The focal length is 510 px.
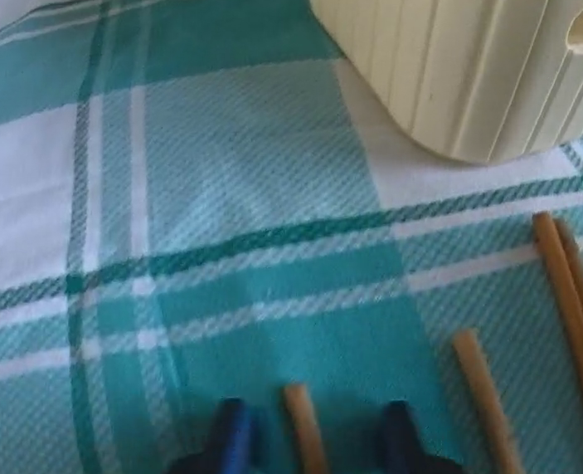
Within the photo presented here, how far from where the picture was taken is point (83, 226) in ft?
0.504

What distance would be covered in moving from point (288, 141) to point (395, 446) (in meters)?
0.106

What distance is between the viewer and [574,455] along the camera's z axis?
4.32 inches

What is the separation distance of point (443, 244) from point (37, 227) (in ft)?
0.420

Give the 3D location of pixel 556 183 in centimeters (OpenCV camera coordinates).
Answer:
(9.0, -2.0, 15.8)

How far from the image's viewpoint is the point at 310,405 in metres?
0.121

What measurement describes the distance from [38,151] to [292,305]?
11.3cm

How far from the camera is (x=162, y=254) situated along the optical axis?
0.481ft

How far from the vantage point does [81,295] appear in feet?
0.461

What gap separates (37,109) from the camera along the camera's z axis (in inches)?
7.32

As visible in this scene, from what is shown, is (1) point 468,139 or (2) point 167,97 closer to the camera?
(1) point 468,139

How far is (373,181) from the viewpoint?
0.160 m

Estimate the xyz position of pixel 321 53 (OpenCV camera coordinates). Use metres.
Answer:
(0.011, -0.073, 0.194)

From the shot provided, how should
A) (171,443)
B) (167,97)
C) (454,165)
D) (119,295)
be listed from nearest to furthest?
(171,443), (119,295), (454,165), (167,97)

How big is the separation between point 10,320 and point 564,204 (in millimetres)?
179

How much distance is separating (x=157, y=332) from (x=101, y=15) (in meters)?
0.170

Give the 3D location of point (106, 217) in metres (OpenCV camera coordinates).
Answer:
(-0.058, -0.007, 0.155)

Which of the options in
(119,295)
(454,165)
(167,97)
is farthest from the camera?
(167,97)

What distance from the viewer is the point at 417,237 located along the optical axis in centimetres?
14.7

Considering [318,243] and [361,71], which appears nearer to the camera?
[318,243]

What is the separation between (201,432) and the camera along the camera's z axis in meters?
0.119

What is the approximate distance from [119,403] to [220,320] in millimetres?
35

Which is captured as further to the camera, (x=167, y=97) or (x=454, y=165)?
(x=167, y=97)
